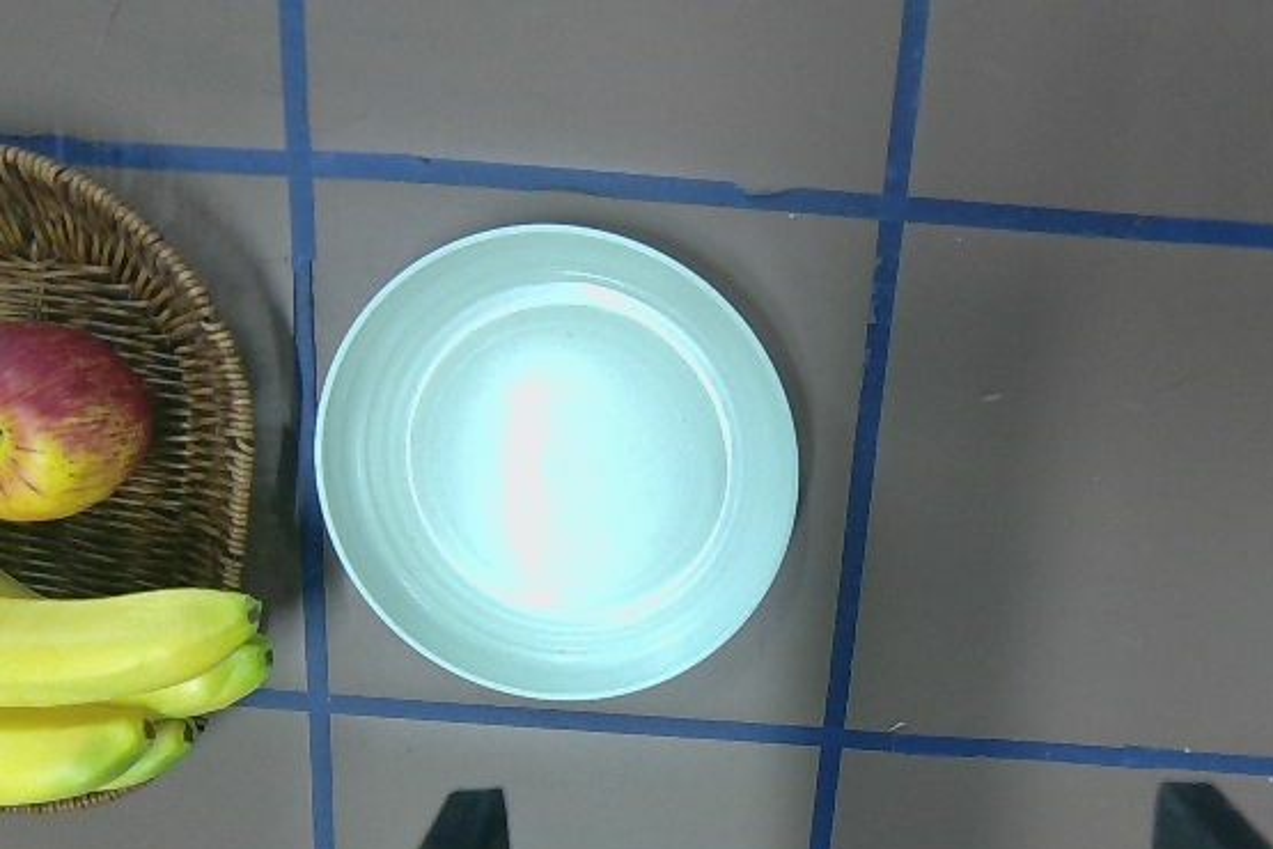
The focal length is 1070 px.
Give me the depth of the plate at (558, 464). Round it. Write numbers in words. Forty-six centimetres.
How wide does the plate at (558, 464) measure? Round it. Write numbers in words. Twenty centimetres.
